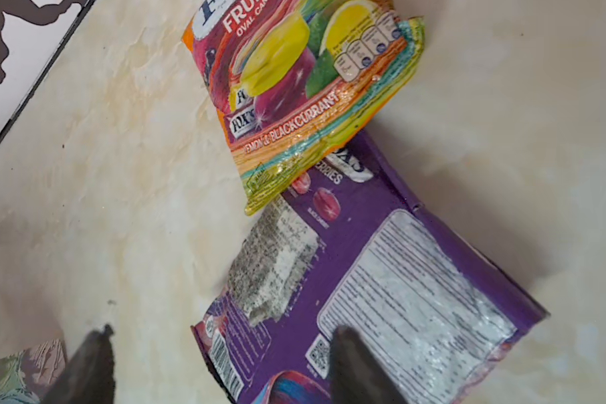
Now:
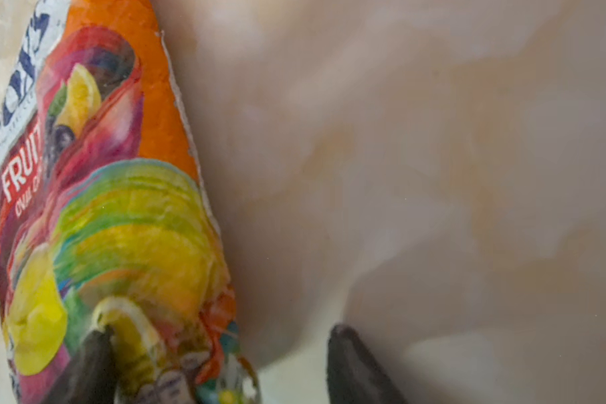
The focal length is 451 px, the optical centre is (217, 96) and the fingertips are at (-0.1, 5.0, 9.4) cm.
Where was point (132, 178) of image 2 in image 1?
out of view
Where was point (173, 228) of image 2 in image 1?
out of view
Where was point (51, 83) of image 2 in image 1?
out of view
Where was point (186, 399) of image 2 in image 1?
[392, 23]
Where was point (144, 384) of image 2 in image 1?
[365, 30]
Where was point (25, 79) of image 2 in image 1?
out of view
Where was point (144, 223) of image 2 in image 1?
out of view
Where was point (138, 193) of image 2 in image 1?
out of view
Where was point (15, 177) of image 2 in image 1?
[237, 16]
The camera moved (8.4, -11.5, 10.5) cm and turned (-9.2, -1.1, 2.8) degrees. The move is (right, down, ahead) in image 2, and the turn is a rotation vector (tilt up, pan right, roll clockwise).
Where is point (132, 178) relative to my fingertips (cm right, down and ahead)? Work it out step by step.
In image 1: out of view, so can't triangulate
Depth: about 10.3 cm
Right of the camera = (x - centre x) * depth / focal length = (132 - 217) * 10.3 / 451 = -1.9 cm
Down from the camera = (y - centre y) * depth / focal length = (178 - 96) * 10.3 / 451 = 1.9 cm
From the fingertips = (right, down, depth) - fingertips = (-1.9, 1.9, 10.3) - (-0.1, 5.0, 9.4) = (-1.8, -3.1, 0.9) cm
Would closing now pinch that exact spot? no
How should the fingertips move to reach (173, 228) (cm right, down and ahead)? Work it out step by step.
In image 1: out of view, so can't triangulate
Depth: about 9.8 cm
Right of the camera: about -1.0 cm
Down from the camera: about 2.7 cm
From the fingertips = (right, down, depth) - fingertips = (-1.0, 2.7, 9.8) - (-0.1, 5.0, 9.4) = (-0.9, -2.3, 0.4) cm
Would closing now pinch that exact spot? no
